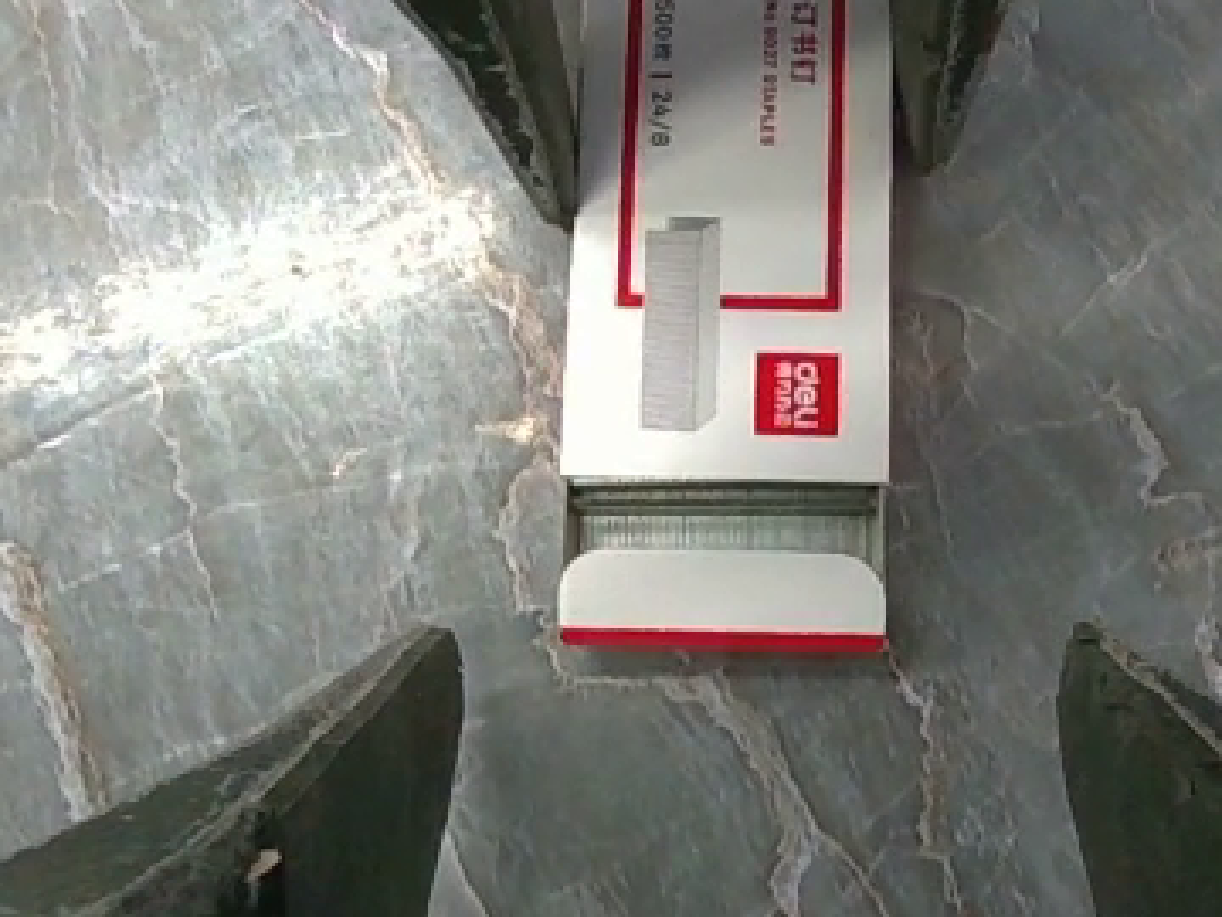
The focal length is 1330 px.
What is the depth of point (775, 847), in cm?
16.2
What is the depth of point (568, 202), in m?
0.162
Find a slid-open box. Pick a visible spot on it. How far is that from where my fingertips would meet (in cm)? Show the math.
Where the fingertips would meet: pixel (754, 667), depth ≈ 14.9 cm
Slid-open box: pixel (724, 382), depth ≈ 15.8 cm
Forward = object depth − fingertip depth = 15.8 − 14.9 = 0.9 cm
Right of the fingertips ≈ -0.4 cm
Down from the fingertips ≈ -3.3 cm
Distance = √(forward² + right² + down²) = √(0.9² + (-0.4)² + (-3.3)²) = 3.4 cm
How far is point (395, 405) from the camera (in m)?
0.169
